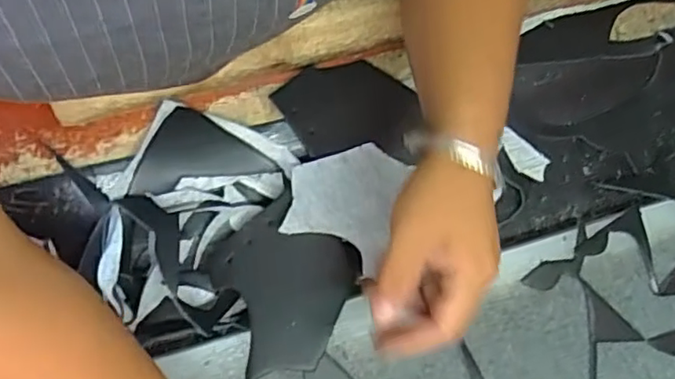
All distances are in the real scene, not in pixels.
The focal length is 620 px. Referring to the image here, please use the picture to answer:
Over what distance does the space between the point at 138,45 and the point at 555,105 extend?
37.3 centimetres

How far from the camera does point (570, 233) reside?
492 mm

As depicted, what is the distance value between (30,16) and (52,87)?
50 mm

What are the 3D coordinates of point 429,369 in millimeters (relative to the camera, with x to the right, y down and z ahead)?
(68, 133, 458)

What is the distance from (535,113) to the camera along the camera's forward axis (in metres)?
0.526

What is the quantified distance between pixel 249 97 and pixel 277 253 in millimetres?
124

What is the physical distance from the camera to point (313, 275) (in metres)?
0.449

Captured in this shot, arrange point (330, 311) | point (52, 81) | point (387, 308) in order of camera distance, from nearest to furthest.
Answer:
point (52, 81) → point (387, 308) → point (330, 311)

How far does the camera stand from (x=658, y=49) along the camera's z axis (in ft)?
1.708

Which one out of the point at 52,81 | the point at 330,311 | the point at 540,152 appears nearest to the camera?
the point at 52,81

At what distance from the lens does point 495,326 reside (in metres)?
0.474

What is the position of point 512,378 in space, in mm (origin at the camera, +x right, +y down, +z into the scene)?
(131, 142, 467)

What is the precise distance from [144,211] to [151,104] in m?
0.080

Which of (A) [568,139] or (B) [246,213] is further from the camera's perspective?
(A) [568,139]

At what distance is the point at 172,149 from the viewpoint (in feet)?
1.478

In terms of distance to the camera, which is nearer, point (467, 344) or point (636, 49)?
point (467, 344)

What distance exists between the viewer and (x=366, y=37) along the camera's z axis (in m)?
0.481

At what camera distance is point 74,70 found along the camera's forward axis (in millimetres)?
280

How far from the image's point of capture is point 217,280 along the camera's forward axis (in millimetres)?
453

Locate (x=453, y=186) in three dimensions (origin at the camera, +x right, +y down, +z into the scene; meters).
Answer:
(0.067, -0.002, 0.358)

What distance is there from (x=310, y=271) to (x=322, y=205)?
0.049m

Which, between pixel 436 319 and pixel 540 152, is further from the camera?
pixel 540 152

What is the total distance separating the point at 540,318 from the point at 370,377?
14.2cm
